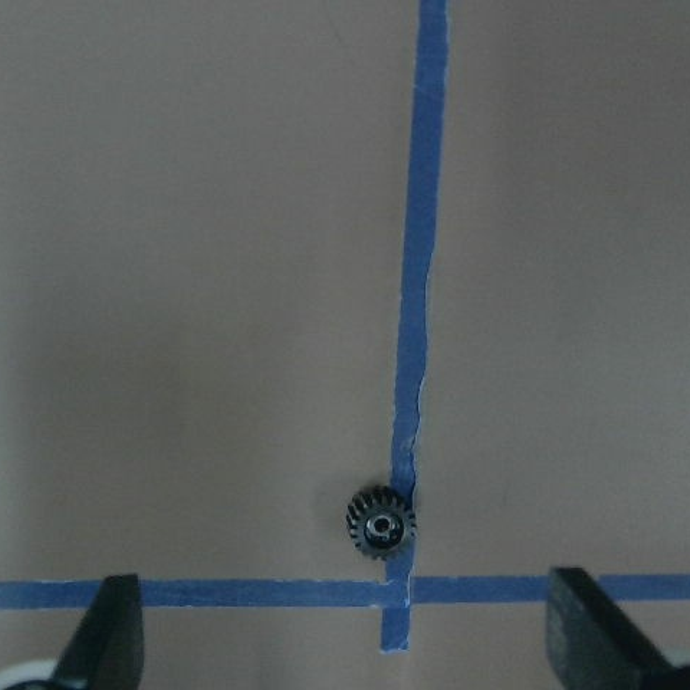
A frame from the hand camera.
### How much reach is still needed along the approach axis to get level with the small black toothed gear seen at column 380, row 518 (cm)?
That'd be 5.1cm.

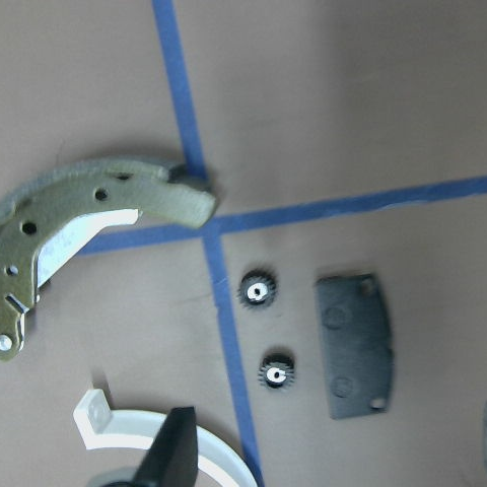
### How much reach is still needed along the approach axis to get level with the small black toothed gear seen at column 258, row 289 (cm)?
That'd be 14.1cm.

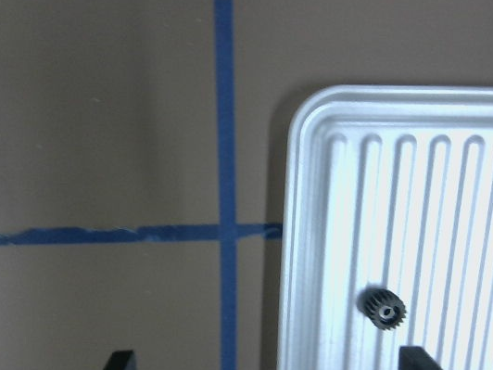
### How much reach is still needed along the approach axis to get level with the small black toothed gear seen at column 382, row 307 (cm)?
That'd be 8.9cm.

